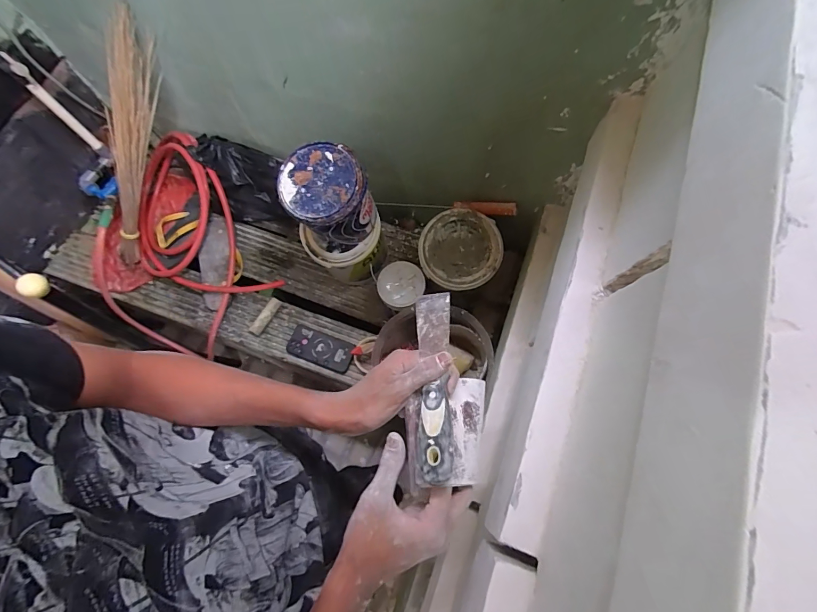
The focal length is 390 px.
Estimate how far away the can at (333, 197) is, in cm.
77.6
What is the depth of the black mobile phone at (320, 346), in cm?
98.6
